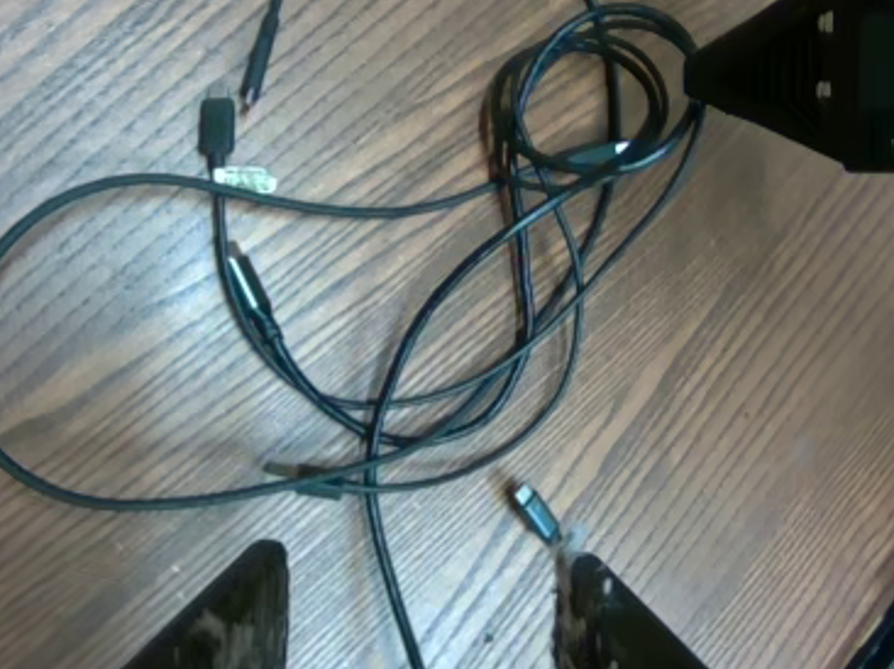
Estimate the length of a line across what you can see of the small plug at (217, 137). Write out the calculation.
Physical size ≈ 3.3 cm
Endpoints: (217, 86), (217, 167)
Size in pixels = 167 - 86 = 81 px
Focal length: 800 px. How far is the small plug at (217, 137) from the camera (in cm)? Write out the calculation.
Depth = focal length * physical size / size in pixels = 800 * 3.3 / 81 = 32.6 cm
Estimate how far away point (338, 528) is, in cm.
32.2
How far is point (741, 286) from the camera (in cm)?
40.2
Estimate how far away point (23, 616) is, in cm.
27.9
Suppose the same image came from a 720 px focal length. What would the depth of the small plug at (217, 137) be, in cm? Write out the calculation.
Depth = focal length * physical size / size in pixels = 720 * 3.3 / 81 = 29.3 cm
